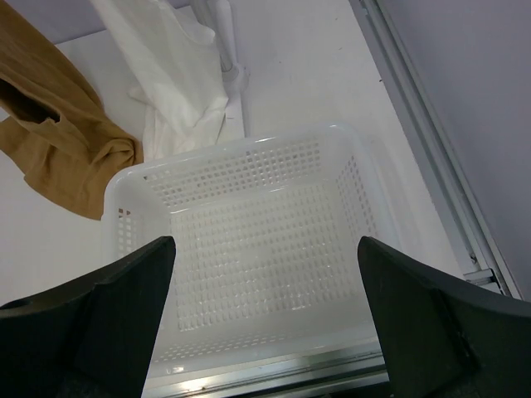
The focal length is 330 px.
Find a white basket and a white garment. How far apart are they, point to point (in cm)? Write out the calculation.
White basket: pixel (266, 215), depth ≈ 50.0 cm
White garment: pixel (170, 51), depth ≈ 42.9 cm
Difference across the image ≈ 25.6 cm
Depth difference = 50.0 - 42.9 = 7.1 cm
Straight-line distance = √(difference across the image² + depth difference²) = √(25.6² + 7.1²) = 26.6 cm
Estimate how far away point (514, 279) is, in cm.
44.9
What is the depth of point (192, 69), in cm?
44.5
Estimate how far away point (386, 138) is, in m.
0.517
